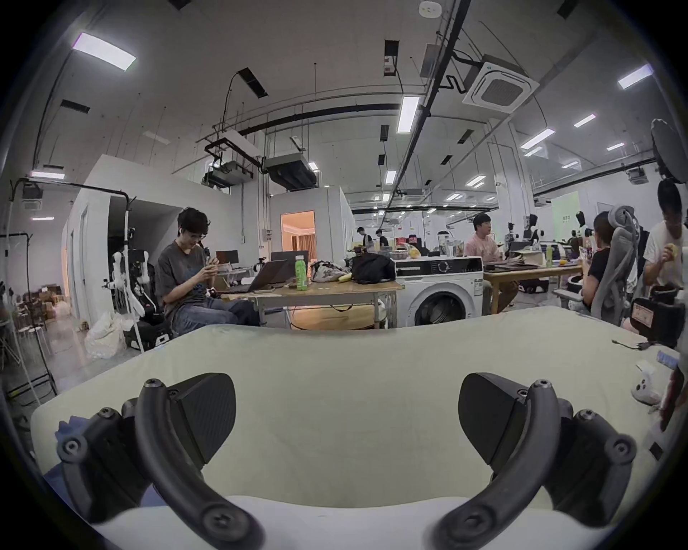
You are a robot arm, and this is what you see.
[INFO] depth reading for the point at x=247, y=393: 16.4 in
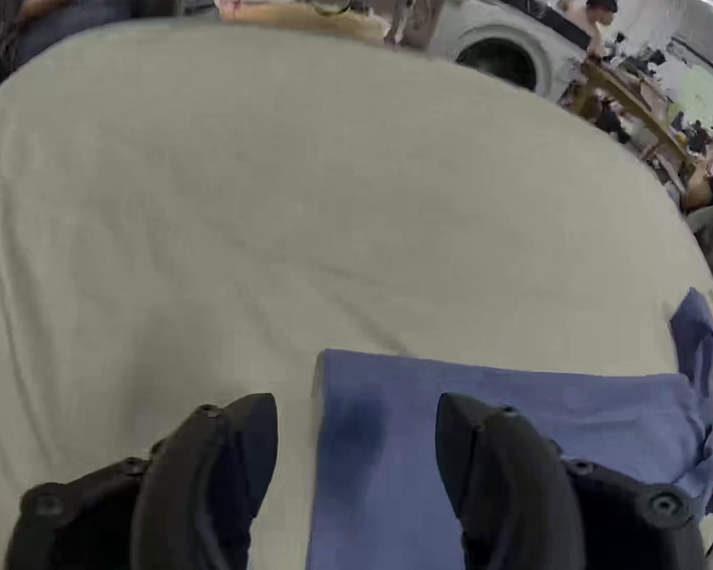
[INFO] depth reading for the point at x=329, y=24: 34.6 in
